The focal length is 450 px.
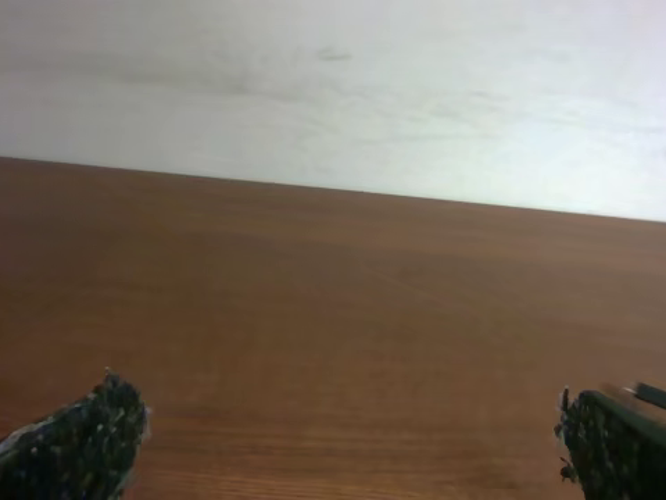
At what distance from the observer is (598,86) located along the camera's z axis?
530 millimetres

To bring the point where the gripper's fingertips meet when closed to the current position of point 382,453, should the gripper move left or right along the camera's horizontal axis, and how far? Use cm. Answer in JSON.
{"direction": "right", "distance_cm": 2.5}

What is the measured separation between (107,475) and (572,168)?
636 millimetres

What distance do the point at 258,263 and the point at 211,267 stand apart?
1.76 inches

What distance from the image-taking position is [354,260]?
1.540ft

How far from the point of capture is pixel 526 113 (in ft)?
1.822

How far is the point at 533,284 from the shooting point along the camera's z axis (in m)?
0.451

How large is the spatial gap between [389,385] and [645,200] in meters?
0.509

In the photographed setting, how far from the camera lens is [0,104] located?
0.617m

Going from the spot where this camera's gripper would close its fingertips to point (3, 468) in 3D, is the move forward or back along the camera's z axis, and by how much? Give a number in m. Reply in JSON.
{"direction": "back", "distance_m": 0.032}

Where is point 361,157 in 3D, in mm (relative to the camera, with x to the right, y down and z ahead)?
(39, -124, 607)

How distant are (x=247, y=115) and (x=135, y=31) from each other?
0.523 feet

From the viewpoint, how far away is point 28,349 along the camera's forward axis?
0.337 meters

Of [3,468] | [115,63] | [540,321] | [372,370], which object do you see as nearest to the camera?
[3,468]

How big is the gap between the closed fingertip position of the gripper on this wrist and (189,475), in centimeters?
20.8

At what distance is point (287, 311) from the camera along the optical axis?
15.38 inches

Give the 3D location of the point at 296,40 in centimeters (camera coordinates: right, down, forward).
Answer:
(-4.3, -25.0, 54.2)

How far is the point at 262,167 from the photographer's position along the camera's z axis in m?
0.627

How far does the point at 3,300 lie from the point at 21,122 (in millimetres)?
356

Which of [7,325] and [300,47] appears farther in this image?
[300,47]

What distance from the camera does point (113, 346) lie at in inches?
13.54

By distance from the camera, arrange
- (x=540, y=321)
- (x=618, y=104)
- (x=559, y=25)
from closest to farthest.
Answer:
1. (x=540, y=321)
2. (x=559, y=25)
3. (x=618, y=104)

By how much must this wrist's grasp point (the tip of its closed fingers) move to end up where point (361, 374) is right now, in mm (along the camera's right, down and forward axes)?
(16, 58, 237)

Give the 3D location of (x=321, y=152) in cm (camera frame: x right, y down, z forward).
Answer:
(-1.5, -13.1, 60.8)

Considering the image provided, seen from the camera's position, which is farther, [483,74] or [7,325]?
[483,74]

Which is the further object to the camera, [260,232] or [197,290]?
[260,232]

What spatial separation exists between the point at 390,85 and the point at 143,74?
0.310 m
